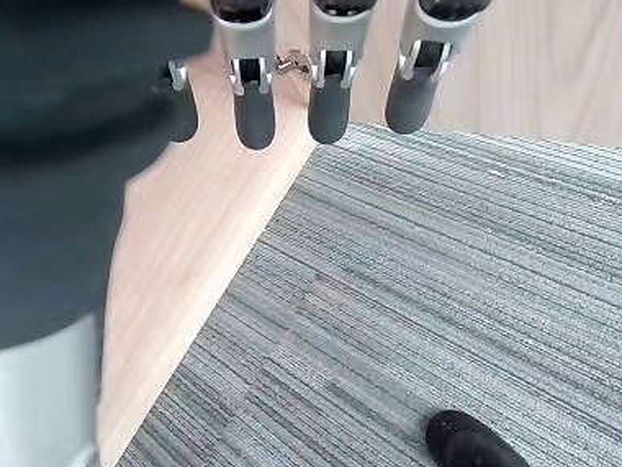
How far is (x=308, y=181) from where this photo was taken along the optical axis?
0.64 m

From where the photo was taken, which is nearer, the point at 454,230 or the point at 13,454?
the point at 13,454

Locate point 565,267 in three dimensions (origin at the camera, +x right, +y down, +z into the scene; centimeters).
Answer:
(24.0, 3.6, 54.8)

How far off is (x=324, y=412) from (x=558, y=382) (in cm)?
22.5

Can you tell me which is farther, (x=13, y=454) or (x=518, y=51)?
(x=518, y=51)

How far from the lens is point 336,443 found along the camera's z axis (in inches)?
21.82

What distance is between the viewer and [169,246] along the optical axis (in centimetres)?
62.2

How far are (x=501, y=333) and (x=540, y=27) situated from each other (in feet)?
0.93

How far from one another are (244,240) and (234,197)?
55mm

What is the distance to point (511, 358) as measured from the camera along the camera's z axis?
0.54 meters

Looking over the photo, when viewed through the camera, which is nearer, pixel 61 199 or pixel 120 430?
pixel 61 199

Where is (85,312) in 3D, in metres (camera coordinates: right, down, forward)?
(-0.032, 0.011, 0.069)

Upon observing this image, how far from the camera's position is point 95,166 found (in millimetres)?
58

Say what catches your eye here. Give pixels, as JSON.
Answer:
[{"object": "carpet", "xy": [511, 284]}]

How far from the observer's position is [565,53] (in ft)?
1.71

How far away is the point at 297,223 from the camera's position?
62.9 centimetres

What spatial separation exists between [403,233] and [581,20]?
24.0 centimetres

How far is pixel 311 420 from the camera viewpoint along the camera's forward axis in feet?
1.86
